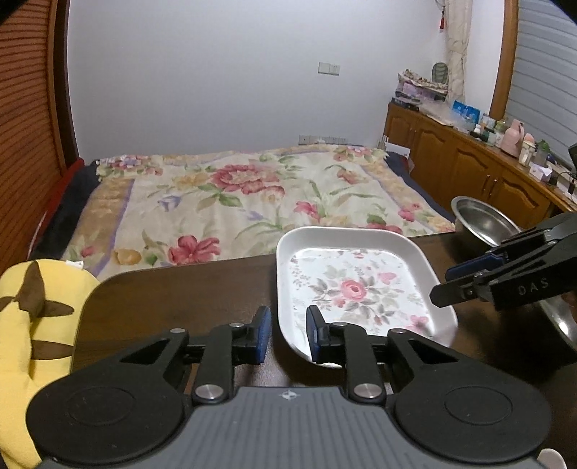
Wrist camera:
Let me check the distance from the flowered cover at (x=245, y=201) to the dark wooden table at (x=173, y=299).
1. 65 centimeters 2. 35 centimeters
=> 1. 65 centimeters
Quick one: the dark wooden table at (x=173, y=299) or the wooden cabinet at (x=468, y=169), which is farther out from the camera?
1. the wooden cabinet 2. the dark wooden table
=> 1. the wooden cabinet
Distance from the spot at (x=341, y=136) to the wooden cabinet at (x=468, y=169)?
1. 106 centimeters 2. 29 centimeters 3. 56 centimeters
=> 1. 106 centimeters
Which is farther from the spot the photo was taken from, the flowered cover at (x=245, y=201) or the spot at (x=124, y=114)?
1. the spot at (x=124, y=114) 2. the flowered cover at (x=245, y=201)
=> 1. the spot at (x=124, y=114)
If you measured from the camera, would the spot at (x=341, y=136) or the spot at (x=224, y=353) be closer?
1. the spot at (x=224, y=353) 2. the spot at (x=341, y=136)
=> 1. the spot at (x=224, y=353)
